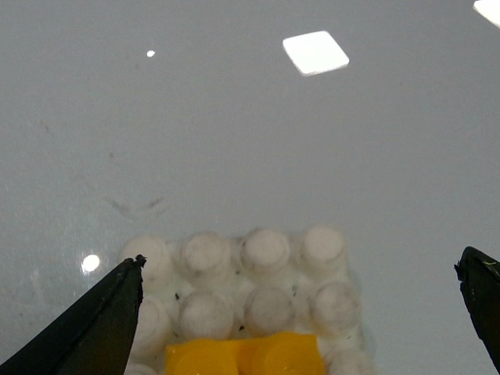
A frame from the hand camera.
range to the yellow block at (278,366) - 5 in.
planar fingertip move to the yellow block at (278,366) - 0 in to the left, 2 in down.
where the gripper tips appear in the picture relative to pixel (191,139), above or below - Below.
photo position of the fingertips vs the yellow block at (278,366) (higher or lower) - Higher.
